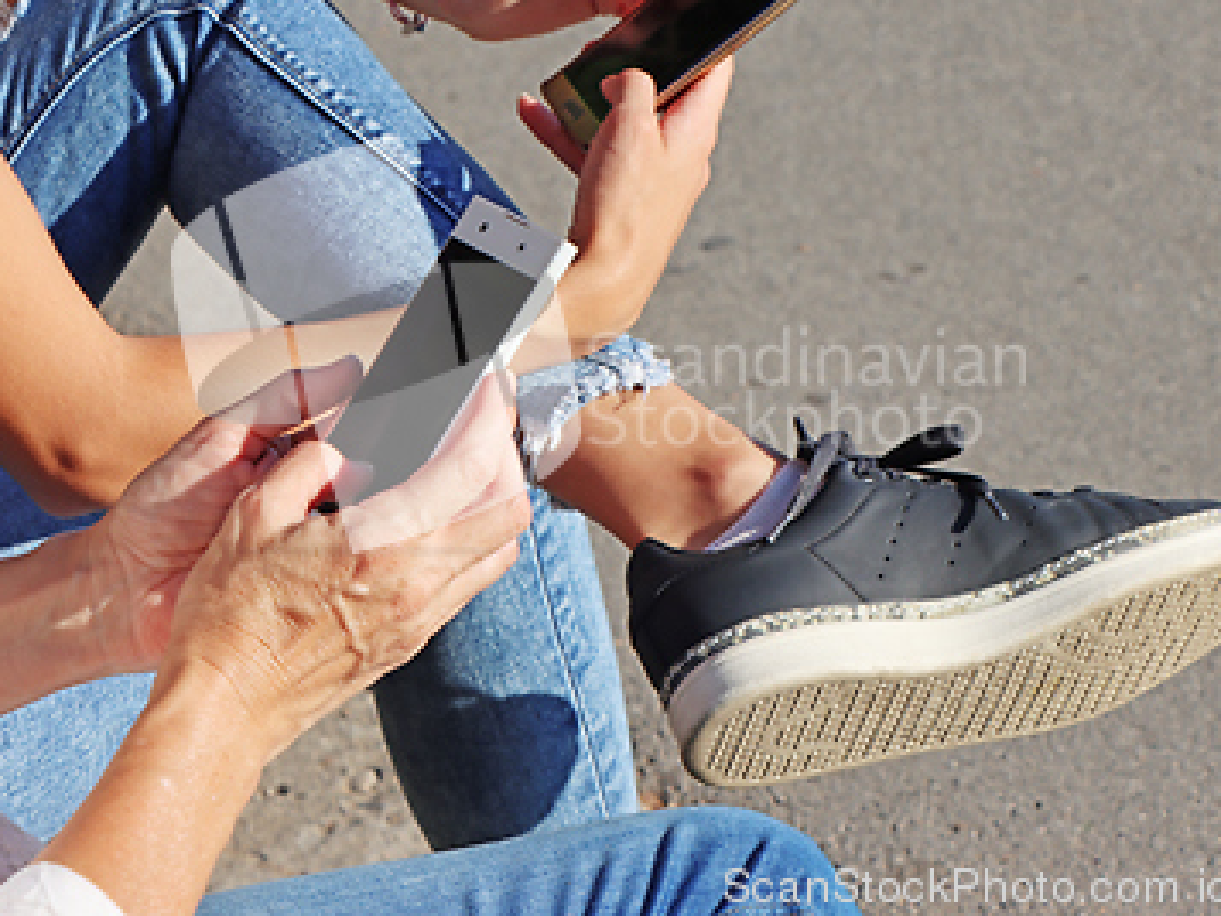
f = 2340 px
- Length of the straight line joining the smartphone seen at 449,343 and the black leather sneaker seen at 931,613? (in m) Use a full sentence.
- Measured in 3D, the distance from the smartphone seen at 449,343 to the black leather sneaker seen at 931,613 is 0.225 m.
- Length of the straight line joining the surface at 897,309 and the white sneaker sole seen at 969,661? (in m) Use a full sentence.
- Measured in 3D, the distance from the surface at 897,309 to the white sneaker sole seen at 969,661 is 0.399 m.
- Length of the straight line joining the surface at 1181,630 and the surface at 371,357? (in m) Use a full sentence.
- Measured in 3D, the distance from the surface at 1181,630 to the surface at 371,357 is 0.350 m.
- i need the depth for the black leather sneaker
(in m) Use a full sentence.
- From the viewpoint of this photo, the black leather sneaker is 0.913 m away.
- Quick one: the surface at 897,309 nearer the lens than the surface at 1181,630? Reply YES or NO.
- NO.
- Say the depth of the white sneaker sole. (in m) Use a full sentence.
- The distance from the camera to the white sneaker sole comes out to 0.905 m.
